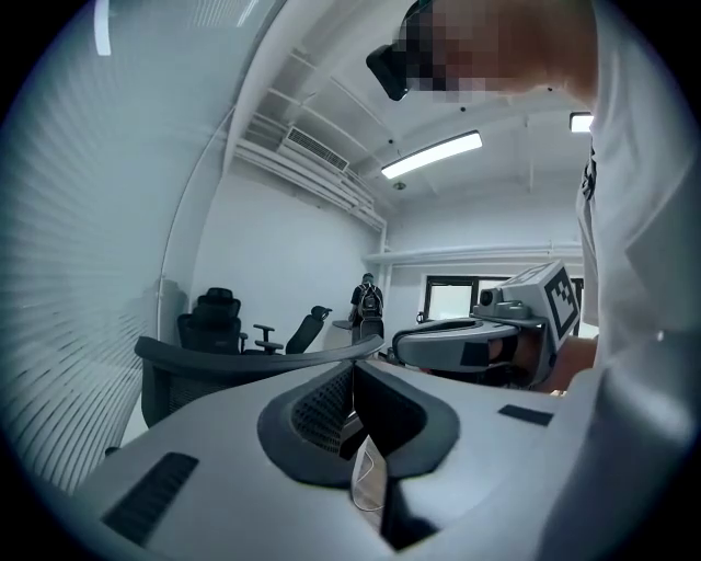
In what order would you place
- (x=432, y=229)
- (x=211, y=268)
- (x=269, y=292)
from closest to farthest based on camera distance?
1. (x=211, y=268)
2. (x=269, y=292)
3. (x=432, y=229)

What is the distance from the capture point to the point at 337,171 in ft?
7.81

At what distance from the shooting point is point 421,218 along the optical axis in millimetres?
3164

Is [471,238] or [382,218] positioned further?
[382,218]

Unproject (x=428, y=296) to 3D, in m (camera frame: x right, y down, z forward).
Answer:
(1.575, 0.318, 3.201)

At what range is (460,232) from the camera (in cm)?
260.2

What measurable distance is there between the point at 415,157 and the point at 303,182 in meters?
1.58

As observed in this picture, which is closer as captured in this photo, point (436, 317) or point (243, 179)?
point (243, 179)

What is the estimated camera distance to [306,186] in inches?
89.50

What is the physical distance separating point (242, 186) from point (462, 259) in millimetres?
3695

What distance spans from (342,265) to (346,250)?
0.33 m

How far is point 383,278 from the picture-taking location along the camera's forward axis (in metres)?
3.69

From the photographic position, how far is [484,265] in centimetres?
249.1

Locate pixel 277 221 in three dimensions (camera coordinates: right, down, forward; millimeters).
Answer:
(-1122, -894, 2298)

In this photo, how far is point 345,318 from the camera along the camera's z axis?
3.11 metres

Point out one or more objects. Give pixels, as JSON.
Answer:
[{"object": "backrest", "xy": [208, 368]}]

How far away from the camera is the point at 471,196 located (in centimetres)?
249.8

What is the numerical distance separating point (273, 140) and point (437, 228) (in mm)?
3190
